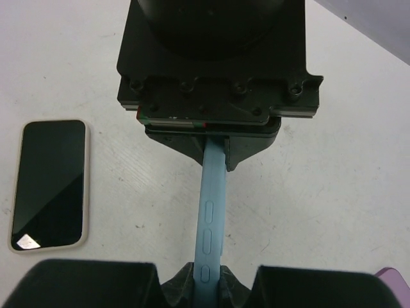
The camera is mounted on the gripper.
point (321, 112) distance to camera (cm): 34.9
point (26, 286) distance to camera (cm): 3.9
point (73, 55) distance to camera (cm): 30.7
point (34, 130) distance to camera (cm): 27.4
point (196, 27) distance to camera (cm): 8.7
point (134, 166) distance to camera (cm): 28.9
